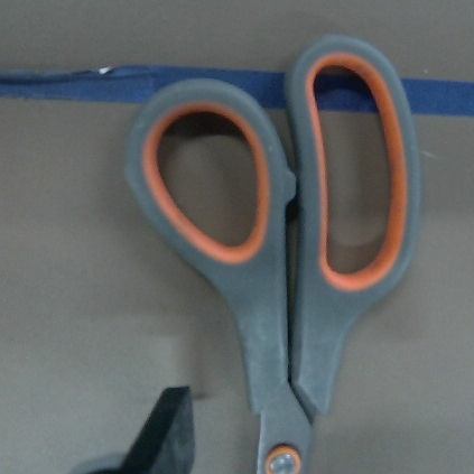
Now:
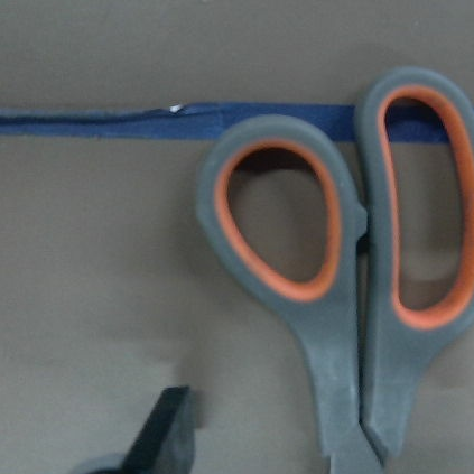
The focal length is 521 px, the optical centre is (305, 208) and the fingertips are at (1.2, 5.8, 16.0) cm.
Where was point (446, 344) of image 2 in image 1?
[371, 305]
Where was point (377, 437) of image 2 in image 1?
[305, 395]
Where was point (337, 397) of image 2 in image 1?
[266, 357]
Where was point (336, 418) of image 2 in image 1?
[265, 377]
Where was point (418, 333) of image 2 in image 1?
[345, 295]
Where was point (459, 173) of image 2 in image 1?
[386, 141]
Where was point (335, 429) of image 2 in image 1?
[264, 388]
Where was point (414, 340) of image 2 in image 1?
[340, 301]
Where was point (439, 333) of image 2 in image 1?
[365, 295]
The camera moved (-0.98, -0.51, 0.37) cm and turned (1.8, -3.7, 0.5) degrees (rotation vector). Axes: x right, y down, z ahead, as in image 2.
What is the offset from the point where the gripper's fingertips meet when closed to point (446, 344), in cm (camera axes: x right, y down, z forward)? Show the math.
In image 1: (371, 305)
Lens distortion: small
With the camera's turn undone = (371, 305) rotated by (-1.8, 3.7, -0.5) degrees = (407, 322)
Disparity in x = 407 - 446 = -39 px
Pixels from centre = 407 - 305 = 102 px
Depth = (focal length · move right - pixels from centre · move ahead) / disparity = (521 · (-0.98) - 102 · 0.37) / (-39) = (-510.58 - 37.74) / (-39) = -548.32 / (-39) = 14.1 cm
Right of the camera = (x - centre x) · depth / focal length = (446 - 305) · 14.1 / 521 = 3.8 cm
Down from the camera = (y - centre y) · depth / focal length = (344 - 208) · 14.1 / 521 = 3.7 cm
From the fingertips = (right, down, depth) - fingertips = (3.8, 3.7, 14.1) - (1.2, 5.8, 16.0) = (2.6, -2.1, -1.9) cm
Between the fingers? no
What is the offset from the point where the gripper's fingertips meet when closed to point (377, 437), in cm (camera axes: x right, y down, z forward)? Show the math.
In image 1: (305, 395)
Lens distortion: small
With the camera's turn undone = (305, 395) rotated by (-1.8, 3.7, -0.5) degrees = (341, 414)
Disparity in x = 341 - 377 = -36 px
Pixels from centre = 341 - 305 = 36 px
Depth = (focal length · move right - pixels from centre · move ahead) / disparity = (521 · (-0.98) - 36 · 0.37) / (-36) = (-510.58 - 13.32) / (-36) = -523.9 / (-36) = 14.6 cm
Right of the camera = (x - centre x) · depth / focal length = (377 - 305) · 14.6 / 521 = 2.0 cm
Down from the camera = (y - centre y) · depth / focal length = (437 - 208) · 14.6 / 521 = 6.4 cm
From the fingertips = (right, down, depth) - fingertips = (2.0, 6.4, 14.6) - (1.2, 5.8, 16.0) = (0.8, 0.6, -1.4) cm
Between the fingers? yes
